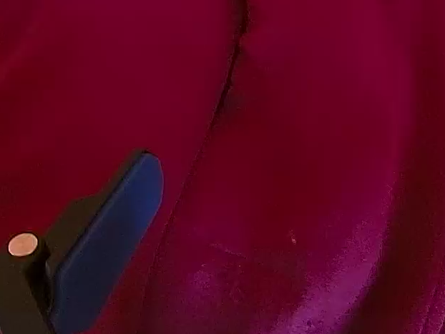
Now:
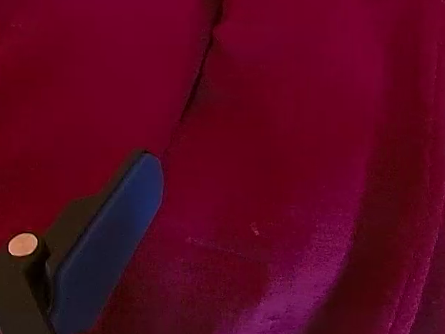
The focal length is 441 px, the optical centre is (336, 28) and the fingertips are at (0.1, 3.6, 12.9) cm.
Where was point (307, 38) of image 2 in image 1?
[333, 51]
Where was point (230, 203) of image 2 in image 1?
[259, 212]
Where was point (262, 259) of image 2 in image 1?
[291, 266]
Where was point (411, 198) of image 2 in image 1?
[436, 208]
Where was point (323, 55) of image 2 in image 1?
[349, 68]
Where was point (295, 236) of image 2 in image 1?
[326, 245]
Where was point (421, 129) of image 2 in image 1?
out of view
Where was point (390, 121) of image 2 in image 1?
[415, 132]
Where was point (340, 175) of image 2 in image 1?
[367, 185]
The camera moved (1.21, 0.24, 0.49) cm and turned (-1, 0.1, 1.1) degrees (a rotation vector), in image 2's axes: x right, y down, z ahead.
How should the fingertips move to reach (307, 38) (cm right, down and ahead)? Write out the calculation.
Match in image 1: (333, 51)
Lens distortion: small
With the camera's turn undone = (333, 51) rotated by (1, -0.1, -1.1) degrees = (333, 43)
Parallax in x = 333 - 307 = 26 px
Pixels from centre = 333 - 336 = -3 px
Depth = (focal length * move right - pixels from centre * move ahead) / parallax = (441 * 1.21 - (-3) * 0.49) / 26 = (533.61 - (-1.47)) / 26 = 535.08 / 26 = 20.6 cm
Right of the camera = (x - centre x) * depth / focal length = (307 - 336) * 20.6 / 441 = -1.4 cm
Down from the camera = (y - centre y) * depth / focal length = (38 - 28) * 20.6 / 441 = 0.5 cm
Offset = (right, down, depth) - fingertips = (-1.4, 0.5, 20.6) - (0.1, 3.6, 12.9) = (-1.5, -3.1, 7.7) cm
Would closing now pinch that exact spot? no
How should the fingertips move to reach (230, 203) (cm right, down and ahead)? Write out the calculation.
Match in image 1: (259, 212)
Lens distortion: too large to triangulate
Estimated depth: about 14.9 cm
Right of the camera: about -3.9 cm
Down from the camera: about 6.4 cm
Offset = (right, down, depth) - fingertips = (-3.9, 6.4, 14.9) - (0.1, 3.6, 12.9) = (-4.0, 2.8, 2.0) cm
Would closing now pinch that exact spot? no
